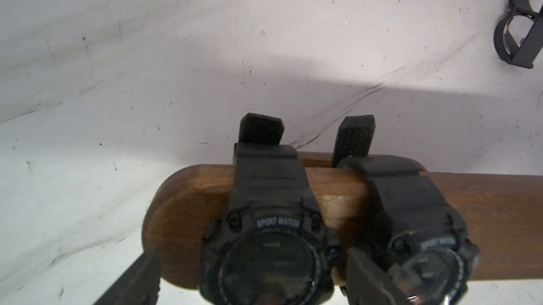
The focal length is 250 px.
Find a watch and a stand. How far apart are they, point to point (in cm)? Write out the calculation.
Watch: at (268, 268), depth ≈ 8.7 cm
Stand: at (525, 230), depth ≈ 12.3 cm
Gap in the image plane ≈ 12.7 cm
Depth gap = 12.3 − 8.7 = 3.6 cm
Total distance = √(gap in the image plane² + depth gap²) = √(12.7² + 3.6²) = 13.2 cm
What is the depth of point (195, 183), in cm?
9.6
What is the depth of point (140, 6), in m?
0.180
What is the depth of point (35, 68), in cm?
17.0
